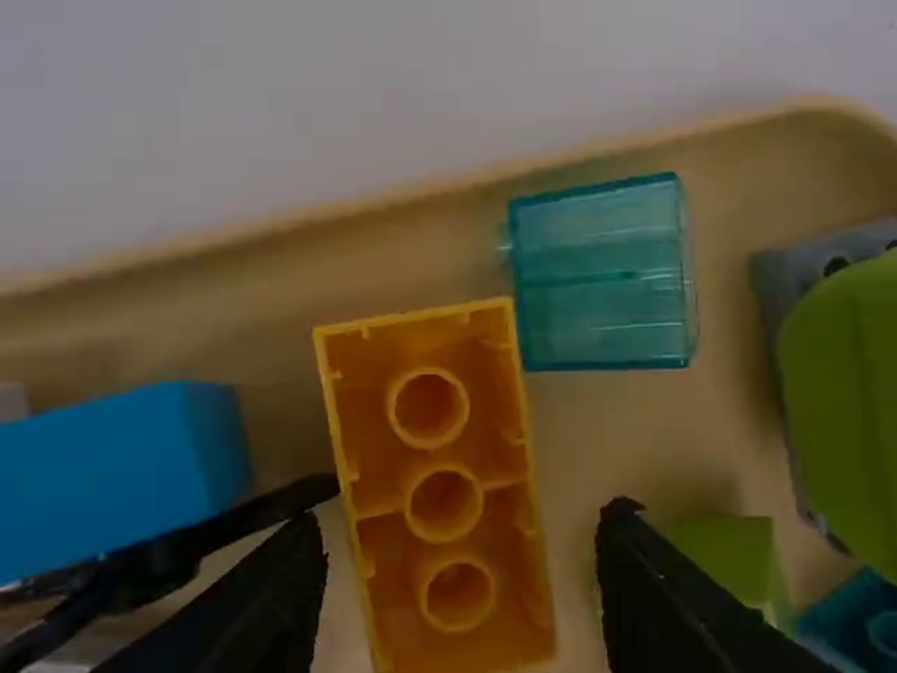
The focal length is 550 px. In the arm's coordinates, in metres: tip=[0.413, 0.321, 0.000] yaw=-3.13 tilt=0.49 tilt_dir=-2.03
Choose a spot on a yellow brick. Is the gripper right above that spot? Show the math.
Yellow brick: pixel (444, 484)
Going straight down, the gripper lands at: (463, 540)
Gap right in the image ≈ -0.005 m
Gap up in the image ≈ 0.012 m
Image right, in the arm's axes = (cos(yaw), sin(yaw)) = (cos(-3.13), sin(-3.13)) = (-1.000, -0.012)
Image up, in the arm's axes = (-sin(yaw), cos(yaw)) = (0.012, -1.000)
Move = gap right × image right + gap up × image up = -0.005 × (-1.000, -0.012) + 0.012 × (0.012, -1.000) = (0.005, -0.012) m
New position = tip + move = (0.413, 0.321) + (0.005, -0.012) = (0.418, 0.309) m
Length of the move = √(0.005² + (-0.012)²) = 0.013 m
Lined up (within 0.02 m)? 0.013 < 0.02, so yes
